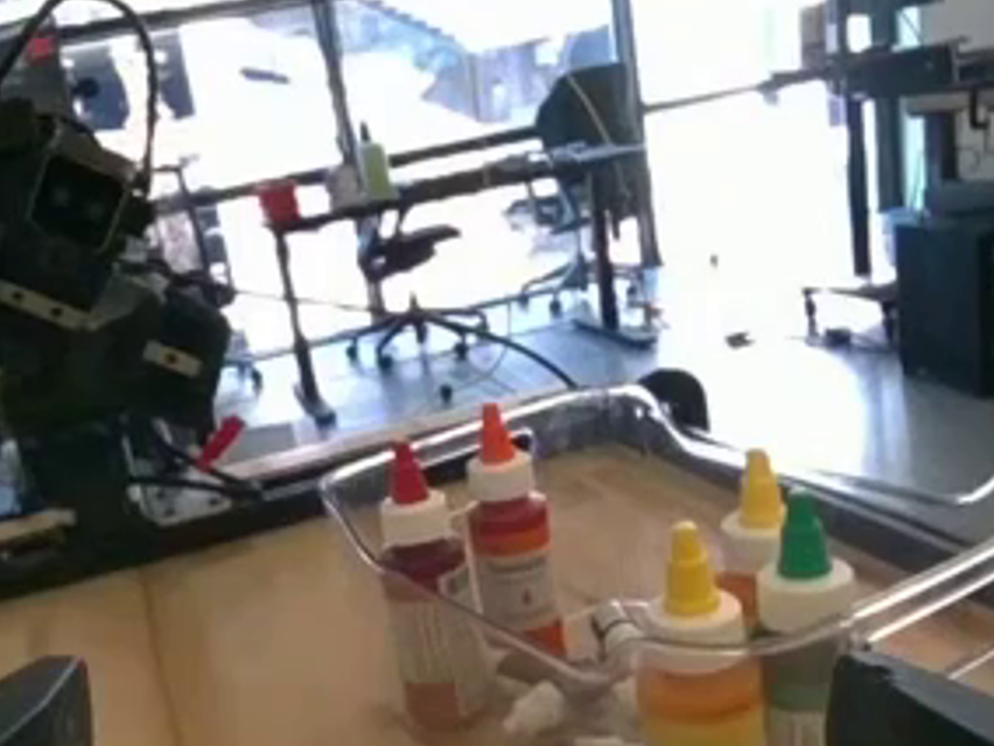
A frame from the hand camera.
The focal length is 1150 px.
Q1. After a horizontal mirror of the image, is the green cap @ (810, 562) found to the left or right of the red-labelled bottle @ (435, 635)?
1) right
2) left
A1. 2

Q2. Seen from the reverse side of a transparent slide of this photo, which side of the red-labelled bottle @ (435, 635) is the green cap @ (810, 562) on: right or left?
1) left
2) right
A2. 1

